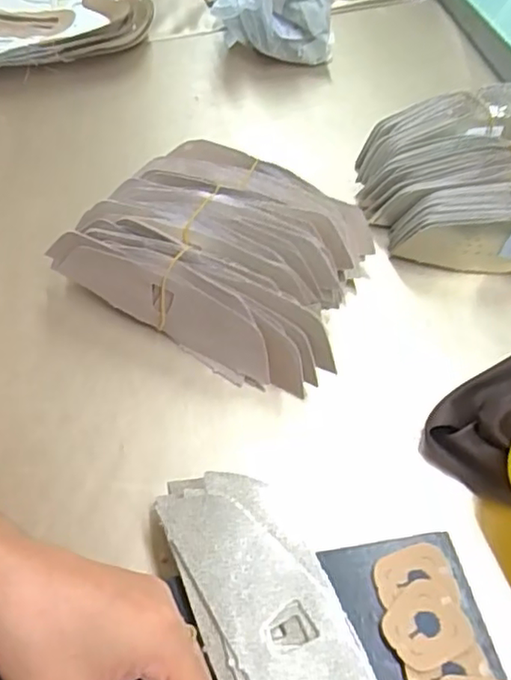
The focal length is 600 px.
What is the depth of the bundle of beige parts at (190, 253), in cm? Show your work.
Endpoints: (71, 230), (335, 373)
Real size ≈ 22.0 cm
Size in the image = √((335 - 71)² + (373 - 230)²) = 300 px
Depth = focal length × real size / size in the image = 600 × 22.0 / 300 = 44.0 cm
